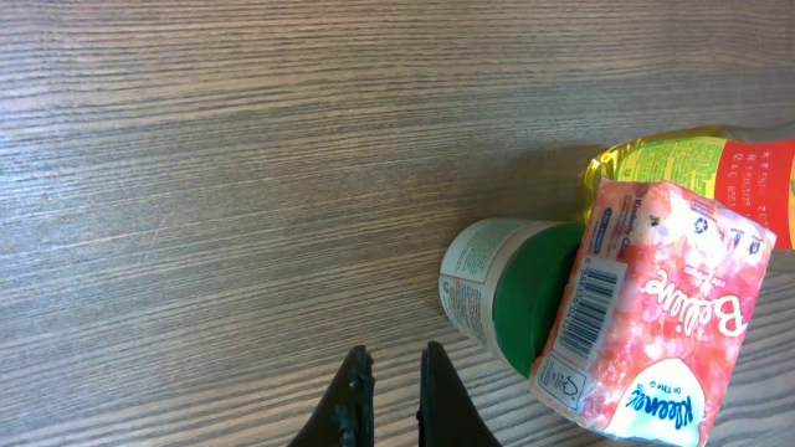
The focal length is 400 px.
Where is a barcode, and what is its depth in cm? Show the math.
Position in the image: (589, 311)
Opposite edges: (573, 300), (609, 312)
Size in pixels = √((609 - 573)² + (312 - 300)²) = 38 px
Physical size ≈ 1.1 cm
Distance from the camera = focal length · physical size / size in pixels = 400 · 1.1 / 38 = 11.6 cm
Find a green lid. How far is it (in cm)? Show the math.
Position in the image: (534, 279)
Opposite edges: (507, 358), (551, 227)
Size in pixels = √((551 - 507)² + (358 - 227)²) = 138 px
Physical size ≈ 5.2 cm
Distance from the camera = focal length · physical size / size in pixels = 400 · 5.2 / 138 = 15.1 cm
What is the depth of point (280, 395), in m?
0.20
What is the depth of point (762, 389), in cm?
29.6
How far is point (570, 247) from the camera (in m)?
0.14
